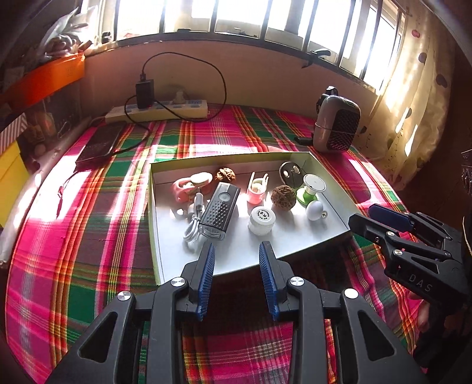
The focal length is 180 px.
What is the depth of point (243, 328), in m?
0.128
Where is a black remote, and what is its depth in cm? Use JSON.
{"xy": [217, 215], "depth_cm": 17.6}
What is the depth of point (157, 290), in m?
0.071
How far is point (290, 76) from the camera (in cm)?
44.1
